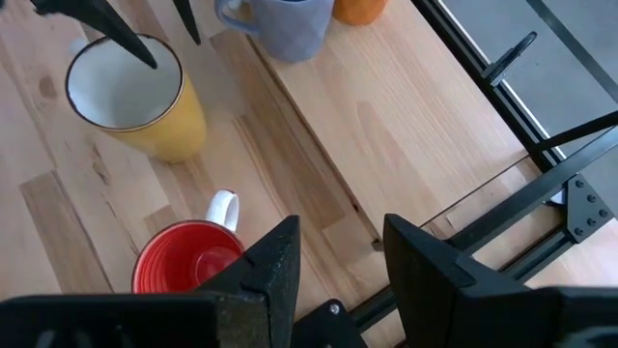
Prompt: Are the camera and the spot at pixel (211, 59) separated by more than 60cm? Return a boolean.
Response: False

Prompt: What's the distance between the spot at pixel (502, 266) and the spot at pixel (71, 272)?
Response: Roughly 47.0cm in a straight line.

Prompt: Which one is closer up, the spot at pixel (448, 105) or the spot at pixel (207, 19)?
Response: The spot at pixel (448, 105) sits closer.

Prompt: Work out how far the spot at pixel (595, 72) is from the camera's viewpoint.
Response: About 145.2cm.

